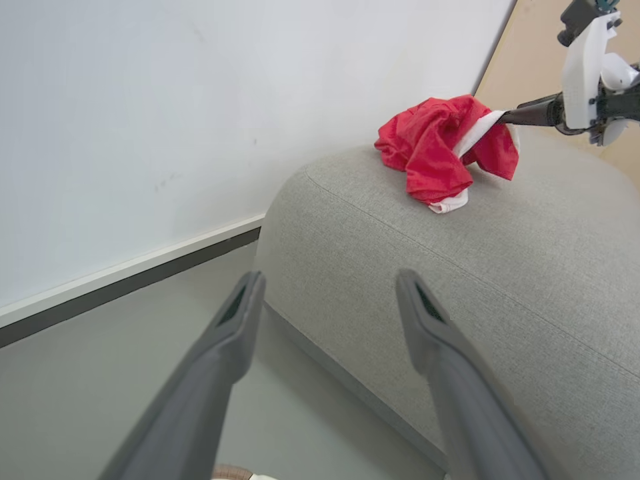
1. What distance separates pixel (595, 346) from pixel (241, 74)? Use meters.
0.62 meters.
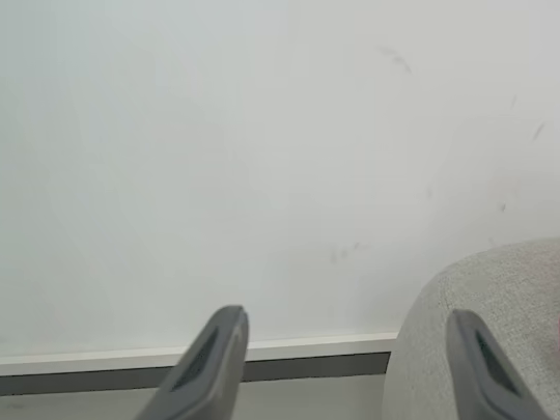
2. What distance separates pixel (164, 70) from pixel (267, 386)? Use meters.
0.44 meters.
